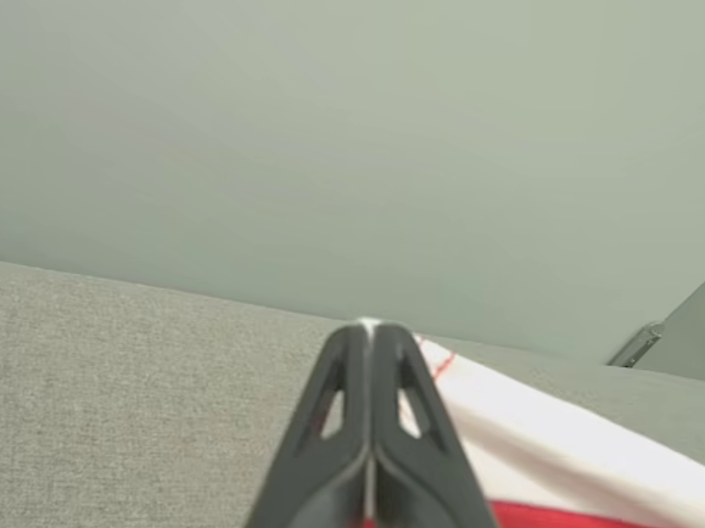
Is the point at (376, 217) or the point at (134, 23) the nearer one? Tell me briefly.
=> The point at (134, 23), I think.
Is the point at (259, 337) or the point at (86, 238) the nearer one? Tell me briefly.
=> The point at (259, 337), I think.
Is the point at (227, 352) or the point at (254, 141) the nearer one? Tell me briefly.
=> The point at (227, 352), I think.
distance camera the point at (602, 72)
I need it in centimeters. Roughly is fine. Tell me briefly.
=> Roughly 63 cm from the viewpoint.
